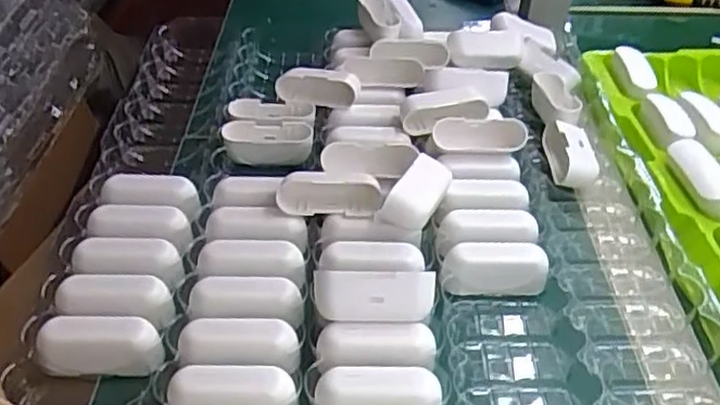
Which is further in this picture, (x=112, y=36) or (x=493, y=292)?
(x=112, y=36)

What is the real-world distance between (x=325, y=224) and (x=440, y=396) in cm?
13.7

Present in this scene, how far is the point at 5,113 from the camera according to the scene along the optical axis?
37.55 inches

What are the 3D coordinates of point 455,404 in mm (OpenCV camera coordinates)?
(48, 102, 348)

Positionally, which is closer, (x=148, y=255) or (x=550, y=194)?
(x=148, y=255)

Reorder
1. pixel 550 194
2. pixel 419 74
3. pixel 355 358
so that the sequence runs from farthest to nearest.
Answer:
pixel 419 74, pixel 550 194, pixel 355 358

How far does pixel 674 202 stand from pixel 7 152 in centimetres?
86.2

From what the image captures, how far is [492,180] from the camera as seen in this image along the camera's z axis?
469mm

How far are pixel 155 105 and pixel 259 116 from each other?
0.345 ft

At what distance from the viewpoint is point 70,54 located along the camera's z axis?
3.732 ft

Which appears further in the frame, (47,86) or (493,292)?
(47,86)

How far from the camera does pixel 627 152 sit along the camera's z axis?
496 millimetres

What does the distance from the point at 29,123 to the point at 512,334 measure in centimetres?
84.5

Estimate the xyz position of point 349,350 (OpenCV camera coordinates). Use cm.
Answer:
(-0.6, 7.7, 36.1)

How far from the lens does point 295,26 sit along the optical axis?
0.653 meters

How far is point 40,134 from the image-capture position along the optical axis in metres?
1.007

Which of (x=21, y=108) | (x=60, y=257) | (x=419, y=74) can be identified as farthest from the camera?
(x=21, y=108)

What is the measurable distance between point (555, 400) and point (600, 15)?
53.1 cm

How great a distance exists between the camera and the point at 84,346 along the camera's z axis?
35.8 cm

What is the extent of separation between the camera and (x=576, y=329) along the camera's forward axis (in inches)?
15.84

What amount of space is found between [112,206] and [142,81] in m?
0.167

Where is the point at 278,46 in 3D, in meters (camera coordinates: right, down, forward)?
(-0.076, -0.147, 0.646)

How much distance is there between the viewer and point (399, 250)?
0.415 meters
